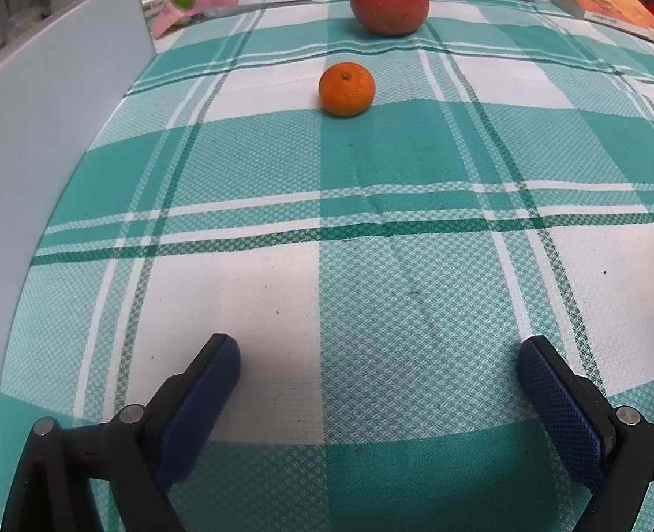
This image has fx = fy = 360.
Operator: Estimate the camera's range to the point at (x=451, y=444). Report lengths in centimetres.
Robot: I'd estimate 9.3 cm.
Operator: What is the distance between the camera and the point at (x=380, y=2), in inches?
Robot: Its depth is about 8.6 in.
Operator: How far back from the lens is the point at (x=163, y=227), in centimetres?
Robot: 15.8 cm from the camera.
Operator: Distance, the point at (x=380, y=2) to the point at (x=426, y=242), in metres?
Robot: Around 0.210 m.
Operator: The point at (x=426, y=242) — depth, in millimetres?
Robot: Maybe 135 mm.
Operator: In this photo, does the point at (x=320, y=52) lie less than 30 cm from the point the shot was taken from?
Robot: yes
